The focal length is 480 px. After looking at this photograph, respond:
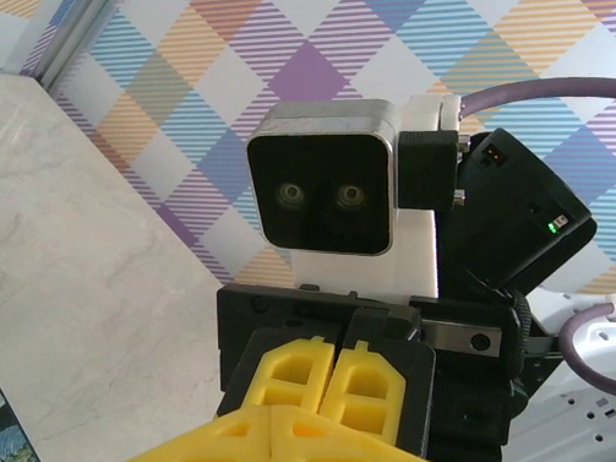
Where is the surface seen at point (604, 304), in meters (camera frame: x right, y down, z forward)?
(0.193, 0.048, 0.327)

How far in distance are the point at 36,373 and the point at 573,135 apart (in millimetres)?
706

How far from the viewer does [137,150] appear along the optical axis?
0.811 metres

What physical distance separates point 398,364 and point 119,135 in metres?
0.793

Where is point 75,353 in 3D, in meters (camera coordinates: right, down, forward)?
(-0.225, 0.118, 0.442)

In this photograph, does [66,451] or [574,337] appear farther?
[66,451]

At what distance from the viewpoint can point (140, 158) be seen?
812mm

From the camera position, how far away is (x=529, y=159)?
0.672 ft

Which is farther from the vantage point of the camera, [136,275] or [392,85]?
[392,85]

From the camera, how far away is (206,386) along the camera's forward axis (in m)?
0.552

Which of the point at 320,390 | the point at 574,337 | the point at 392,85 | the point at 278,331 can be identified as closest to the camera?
the point at 320,390

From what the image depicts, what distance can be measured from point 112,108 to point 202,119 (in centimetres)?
17.0

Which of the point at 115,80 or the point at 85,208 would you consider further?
the point at 115,80

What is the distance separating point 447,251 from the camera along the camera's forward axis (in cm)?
21.8

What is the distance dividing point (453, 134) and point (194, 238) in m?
0.727

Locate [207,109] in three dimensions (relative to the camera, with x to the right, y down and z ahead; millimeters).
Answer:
(-162, -195, 772)

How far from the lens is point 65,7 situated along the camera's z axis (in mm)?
735

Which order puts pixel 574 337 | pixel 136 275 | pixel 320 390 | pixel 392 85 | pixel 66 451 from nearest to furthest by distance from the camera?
pixel 320 390 < pixel 574 337 < pixel 66 451 < pixel 136 275 < pixel 392 85

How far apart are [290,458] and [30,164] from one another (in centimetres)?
64.0

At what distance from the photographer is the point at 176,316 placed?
1.972 ft

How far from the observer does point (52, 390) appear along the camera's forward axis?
15.61 inches

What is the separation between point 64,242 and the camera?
1.764ft

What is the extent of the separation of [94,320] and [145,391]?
0.305ft
